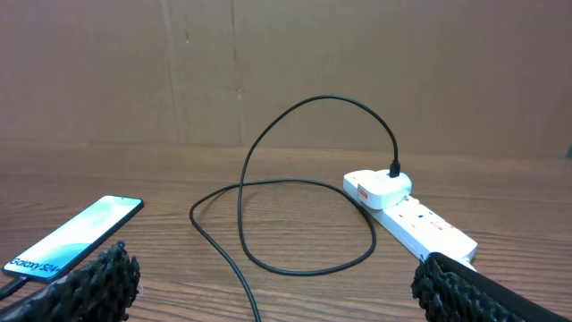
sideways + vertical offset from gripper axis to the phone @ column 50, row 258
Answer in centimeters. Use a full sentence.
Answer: The sideways and vertical offset from the gripper's axis to the phone @ column 50, row 258 is 27.7 centimeters to the left and 17.7 centimeters down.
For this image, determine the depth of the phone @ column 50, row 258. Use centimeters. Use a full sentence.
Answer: The distance between the lens and the phone @ column 50, row 258 is 34.0 centimeters.
